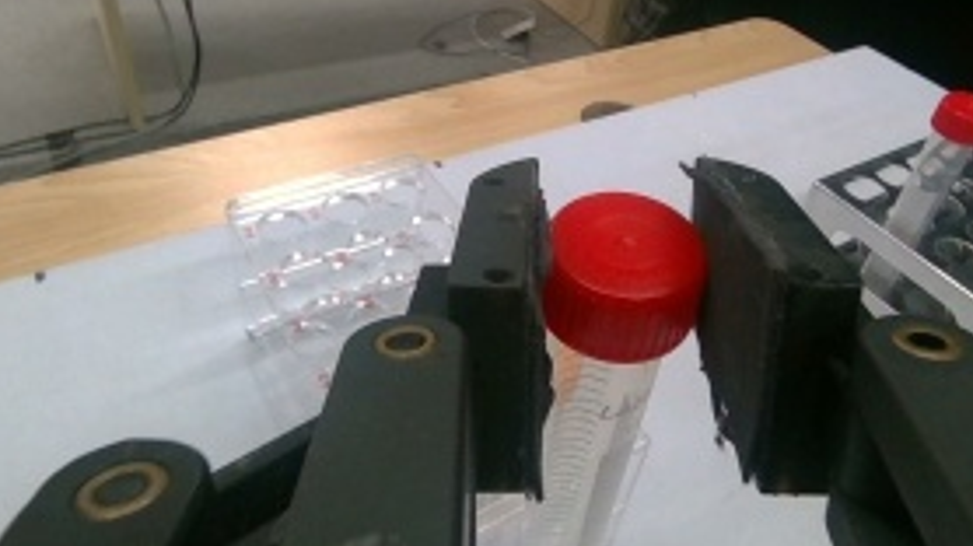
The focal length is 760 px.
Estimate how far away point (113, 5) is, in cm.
140.7
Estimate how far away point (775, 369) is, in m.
0.079
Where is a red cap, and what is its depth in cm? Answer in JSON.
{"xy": [624, 285], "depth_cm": 9.4}
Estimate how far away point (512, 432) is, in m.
0.080
